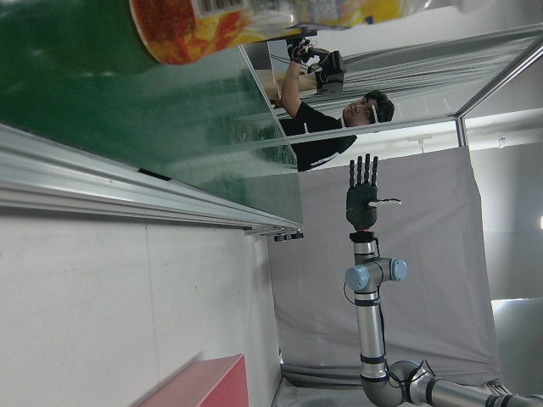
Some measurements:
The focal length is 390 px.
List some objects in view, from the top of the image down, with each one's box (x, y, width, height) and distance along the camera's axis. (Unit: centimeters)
- plastic drink bottle: [130, 0, 301, 64], 24.3 cm
- gray curtain: [269, 148, 232, 239], 169.1 cm
- red box: [140, 354, 109, 53], 64.4 cm

